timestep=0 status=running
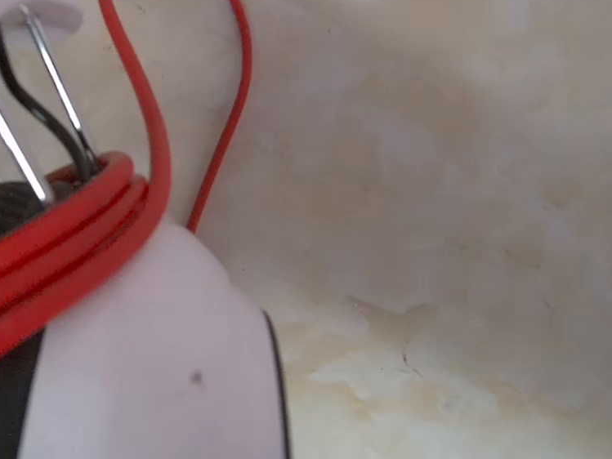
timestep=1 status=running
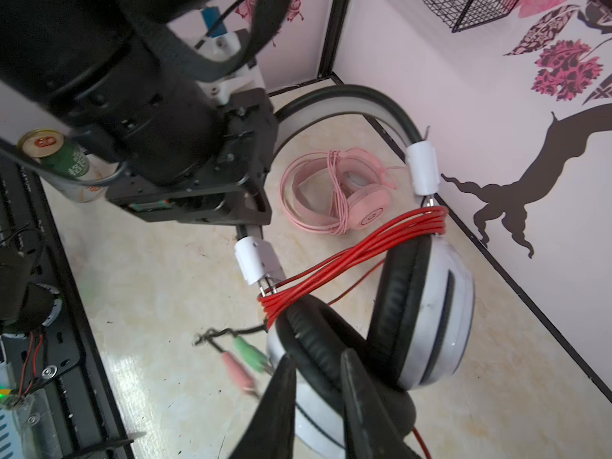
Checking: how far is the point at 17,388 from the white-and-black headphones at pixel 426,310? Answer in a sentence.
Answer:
It's about 51.8cm.
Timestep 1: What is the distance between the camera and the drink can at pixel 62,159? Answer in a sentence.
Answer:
Its depth is about 40.4cm.
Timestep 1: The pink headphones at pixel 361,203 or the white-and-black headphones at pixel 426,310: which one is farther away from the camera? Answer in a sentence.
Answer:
The pink headphones are further.
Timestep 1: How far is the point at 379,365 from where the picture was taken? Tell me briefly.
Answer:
14.6cm, roughly.
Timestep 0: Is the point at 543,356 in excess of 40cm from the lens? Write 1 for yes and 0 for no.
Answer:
0
